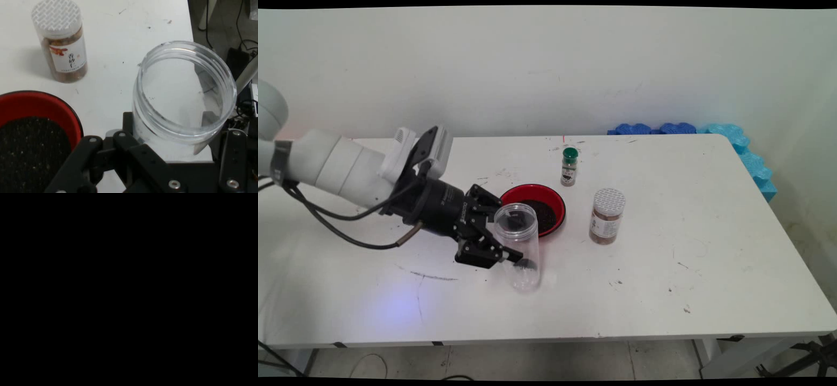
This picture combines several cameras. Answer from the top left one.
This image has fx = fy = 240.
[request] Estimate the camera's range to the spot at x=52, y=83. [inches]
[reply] 16.0 inches
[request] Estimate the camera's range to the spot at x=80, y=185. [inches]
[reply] 3.9 inches
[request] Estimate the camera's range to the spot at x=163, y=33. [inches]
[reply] 19.2 inches
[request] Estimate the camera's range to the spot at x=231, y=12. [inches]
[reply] 54.5 inches
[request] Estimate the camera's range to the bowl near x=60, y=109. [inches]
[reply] 12.6 inches
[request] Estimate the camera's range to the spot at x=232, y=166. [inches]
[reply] 4.3 inches
